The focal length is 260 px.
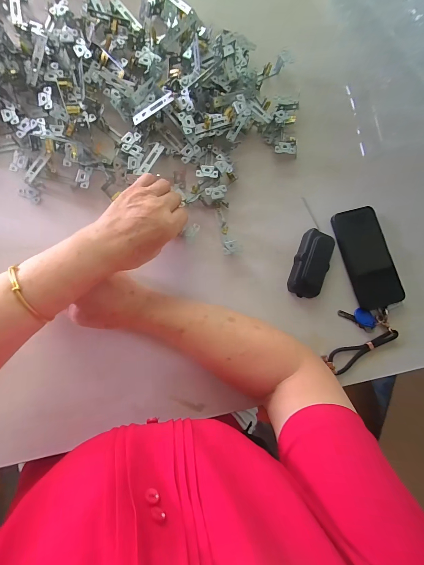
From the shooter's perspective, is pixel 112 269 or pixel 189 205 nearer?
pixel 112 269

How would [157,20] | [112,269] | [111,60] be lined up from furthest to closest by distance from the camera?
1. [157,20]
2. [111,60]
3. [112,269]

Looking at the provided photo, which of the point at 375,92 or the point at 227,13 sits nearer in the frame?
the point at 375,92

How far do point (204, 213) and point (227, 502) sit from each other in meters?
0.347

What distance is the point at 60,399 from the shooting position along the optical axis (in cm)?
35.0

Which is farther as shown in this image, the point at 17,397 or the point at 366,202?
the point at 366,202

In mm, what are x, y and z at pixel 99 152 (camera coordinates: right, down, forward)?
(-168, -195, 384)

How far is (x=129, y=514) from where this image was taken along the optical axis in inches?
7.39

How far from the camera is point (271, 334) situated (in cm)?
32.8

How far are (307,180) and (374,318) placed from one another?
0.825ft

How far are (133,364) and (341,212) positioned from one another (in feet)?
1.320

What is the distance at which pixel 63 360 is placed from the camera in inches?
13.81

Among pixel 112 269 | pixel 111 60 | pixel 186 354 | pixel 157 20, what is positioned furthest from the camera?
pixel 157 20

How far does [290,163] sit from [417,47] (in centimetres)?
19.7

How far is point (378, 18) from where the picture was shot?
1.190ft

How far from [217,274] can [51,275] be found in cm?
22.3

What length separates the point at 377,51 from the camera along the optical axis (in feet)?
1.207

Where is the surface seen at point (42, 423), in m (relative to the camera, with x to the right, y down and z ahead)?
(-0.228, 0.189, 0.346)

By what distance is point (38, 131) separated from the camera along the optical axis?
1.209 feet

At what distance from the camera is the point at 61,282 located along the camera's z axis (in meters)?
0.257

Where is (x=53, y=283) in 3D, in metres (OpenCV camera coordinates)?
(-0.156, 0.001, 0.253)

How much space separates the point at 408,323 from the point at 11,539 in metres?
0.560

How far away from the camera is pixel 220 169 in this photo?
1.300 ft
